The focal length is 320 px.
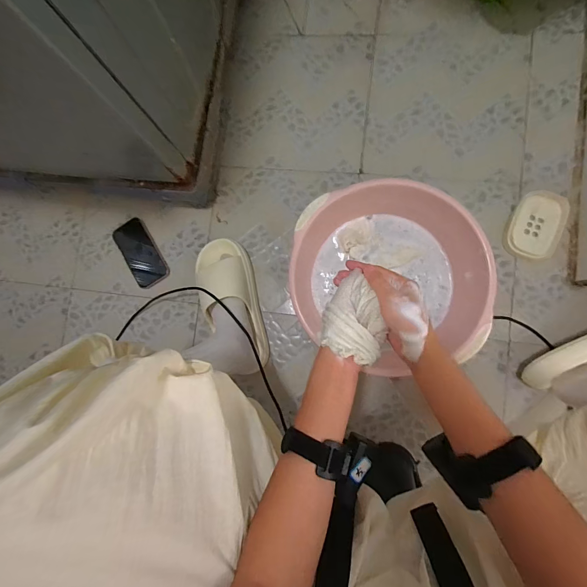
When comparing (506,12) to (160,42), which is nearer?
(160,42)

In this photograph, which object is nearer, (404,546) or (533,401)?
(404,546)

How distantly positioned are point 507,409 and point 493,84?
60.9 cm

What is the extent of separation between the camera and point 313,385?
361 mm

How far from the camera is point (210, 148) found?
24.74 inches

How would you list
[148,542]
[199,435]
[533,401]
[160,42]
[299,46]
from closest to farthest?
[148,542] < [199,435] < [160,42] < [533,401] < [299,46]

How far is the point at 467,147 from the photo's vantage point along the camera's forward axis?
616 mm

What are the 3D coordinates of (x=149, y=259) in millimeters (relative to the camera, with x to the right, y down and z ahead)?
(-305, -72, 672)

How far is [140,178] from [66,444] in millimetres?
515

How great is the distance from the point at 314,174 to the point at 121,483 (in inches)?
23.32

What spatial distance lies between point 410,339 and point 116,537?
0.305m

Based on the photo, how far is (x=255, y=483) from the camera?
0.347 meters

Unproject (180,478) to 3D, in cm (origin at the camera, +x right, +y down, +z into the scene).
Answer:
(-10.1, 16.7, 28.6)

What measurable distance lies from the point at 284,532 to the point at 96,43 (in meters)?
0.522

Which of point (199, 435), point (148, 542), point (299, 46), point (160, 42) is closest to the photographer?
point (148, 542)

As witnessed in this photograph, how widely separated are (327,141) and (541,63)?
419 mm

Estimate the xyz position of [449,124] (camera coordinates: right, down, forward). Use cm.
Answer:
(30.5, -33.1, 62.0)

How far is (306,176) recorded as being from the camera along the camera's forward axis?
0.656 m

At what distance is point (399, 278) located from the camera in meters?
0.380

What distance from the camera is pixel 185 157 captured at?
56.6 centimetres

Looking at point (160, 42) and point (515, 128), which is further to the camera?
point (515, 128)

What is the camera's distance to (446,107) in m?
0.621

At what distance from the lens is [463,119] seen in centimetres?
61.6
